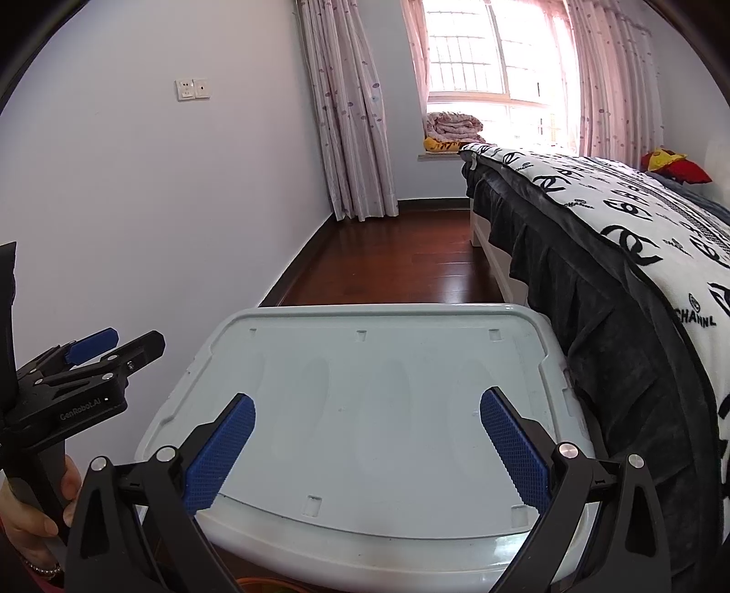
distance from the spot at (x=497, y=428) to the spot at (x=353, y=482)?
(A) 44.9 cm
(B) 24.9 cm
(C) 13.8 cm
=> (B) 24.9 cm
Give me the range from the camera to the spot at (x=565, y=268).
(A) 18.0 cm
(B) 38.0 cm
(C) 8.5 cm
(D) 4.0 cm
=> (B) 38.0 cm
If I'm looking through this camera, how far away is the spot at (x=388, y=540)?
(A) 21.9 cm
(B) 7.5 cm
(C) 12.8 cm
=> (A) 21.9 cm
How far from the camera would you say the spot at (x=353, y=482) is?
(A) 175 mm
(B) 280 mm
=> (B) 280 mm
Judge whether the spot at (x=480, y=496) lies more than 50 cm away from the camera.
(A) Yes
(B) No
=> (B) No
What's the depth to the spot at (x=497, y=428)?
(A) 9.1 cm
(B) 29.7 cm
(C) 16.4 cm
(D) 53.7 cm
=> (A) 9.1 cm
